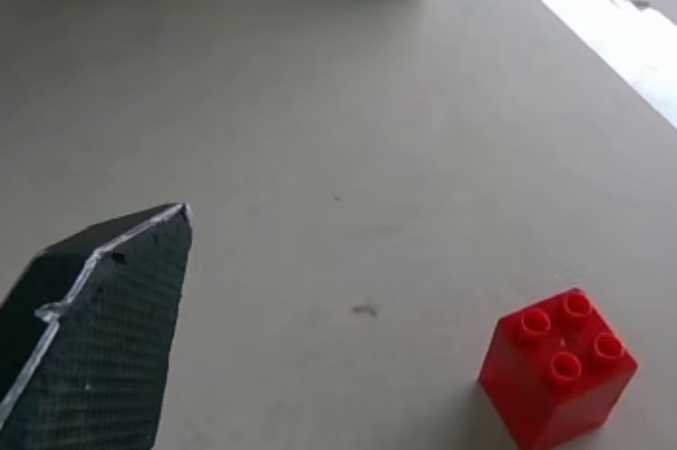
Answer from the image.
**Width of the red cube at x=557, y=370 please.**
about 4.3 cm

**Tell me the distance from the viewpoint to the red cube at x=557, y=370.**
about 20.9 cm

